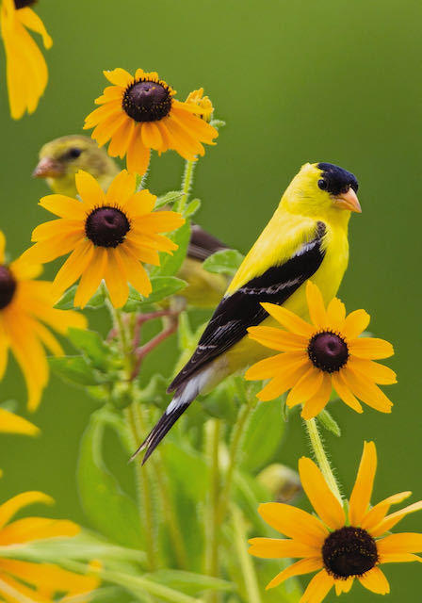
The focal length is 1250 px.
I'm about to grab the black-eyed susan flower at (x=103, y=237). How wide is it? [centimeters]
4.8

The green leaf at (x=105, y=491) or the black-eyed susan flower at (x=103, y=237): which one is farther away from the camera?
green leaf

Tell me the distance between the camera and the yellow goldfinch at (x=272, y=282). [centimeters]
40.7

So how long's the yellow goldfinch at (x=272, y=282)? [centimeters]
11.7

